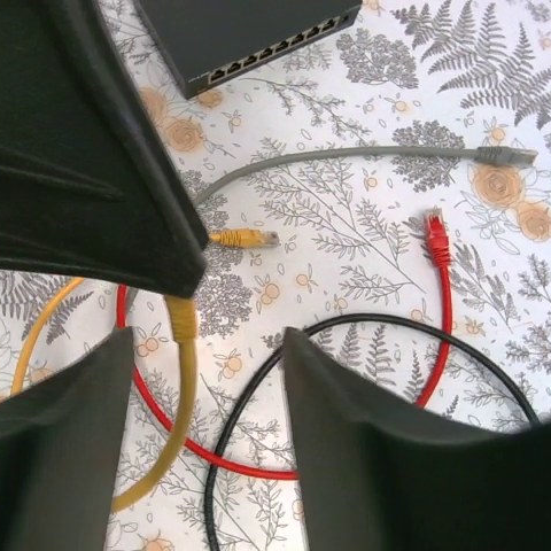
<question>how far do the fingers have to go forward to get to the yellow plug at (x=247, y=238)
Reply in plain English.</question>
<answer>15.7 centimeters from the fingertips.</answer>
<question>How much left-right adjustment before the fingers are lined up with the yellow plug at (x=247, y=238)? Reply in plain English.</question>
<answer>It's 2.6 centimeters right.</answer>
